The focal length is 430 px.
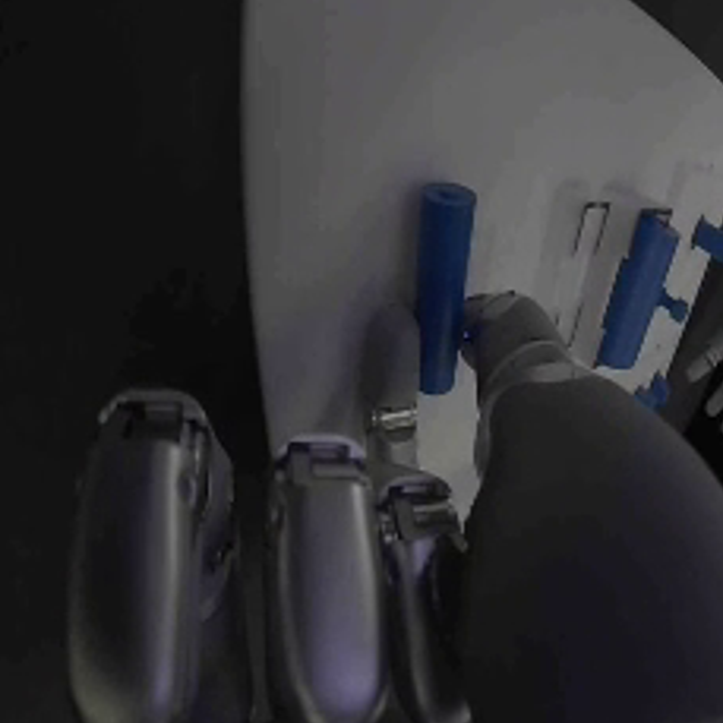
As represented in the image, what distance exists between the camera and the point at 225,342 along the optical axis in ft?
0.327

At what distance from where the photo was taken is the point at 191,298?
3.56 inches

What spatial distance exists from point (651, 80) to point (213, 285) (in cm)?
15.4

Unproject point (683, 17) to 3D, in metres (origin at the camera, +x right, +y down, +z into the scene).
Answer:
(0.113, -0.113, 0.113)

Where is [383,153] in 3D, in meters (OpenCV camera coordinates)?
(0.004, -0.037, 0.093)

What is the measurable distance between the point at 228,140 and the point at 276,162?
0.39 inches

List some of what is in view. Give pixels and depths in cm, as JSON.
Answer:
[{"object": "board", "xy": [440, 14], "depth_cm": 8.1}]

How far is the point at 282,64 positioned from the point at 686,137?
18.0 cm

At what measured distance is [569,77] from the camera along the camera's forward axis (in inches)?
4.08

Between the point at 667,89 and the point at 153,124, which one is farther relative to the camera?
the point at 667,89

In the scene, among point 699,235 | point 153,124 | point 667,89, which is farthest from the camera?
point 699,235

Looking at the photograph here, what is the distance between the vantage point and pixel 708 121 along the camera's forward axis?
0.500 ft

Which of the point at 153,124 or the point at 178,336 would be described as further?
the point at 178,336

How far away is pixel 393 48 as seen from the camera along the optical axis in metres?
0.081

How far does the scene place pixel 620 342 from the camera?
0.169m

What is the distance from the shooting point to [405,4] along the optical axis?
7.7 centimetres

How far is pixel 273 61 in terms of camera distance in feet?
0.239

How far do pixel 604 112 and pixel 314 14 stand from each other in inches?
3.91
